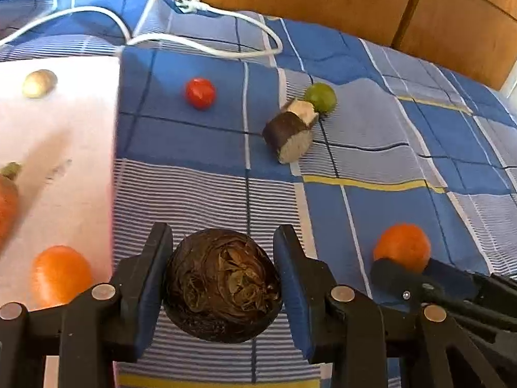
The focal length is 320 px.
### After a 180-degree roll of the camera about its lens axis, is the lime pictured to the right or left of the red tomato near (200, 92)?
[A] right [B] left
[B] left

### If a scanner swept across the photo starting from its right edge, which would it reach first, the lime or the red tomato near (200, 92)?
[A] the red tomato [B] the lime
[B] the lime

